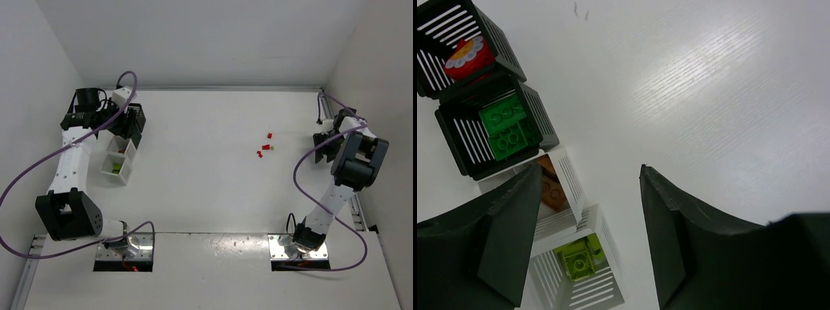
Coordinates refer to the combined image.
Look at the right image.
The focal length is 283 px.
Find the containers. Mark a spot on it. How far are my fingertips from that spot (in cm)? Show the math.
Where the fingertips would meet: pixel (589, 172), depth ≈ 14.9 cm
Containers: pixel (466, 144), depth ≈ 28.4 cm
Ahead = object depth - fingertip depth = 28.4 - 14.9 = 13.5 cm
Right of the fingertips ≈ -13.1 cm
Down from the fingertips ≈ -1.1 cm
Total distance = √(ahead² + right² + down²) = √(13.5² + (-13.1)² + (-1.1)²) = 18.8 cm
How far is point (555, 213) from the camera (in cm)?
36.3
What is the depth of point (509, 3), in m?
0.367
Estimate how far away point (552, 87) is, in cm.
36.7
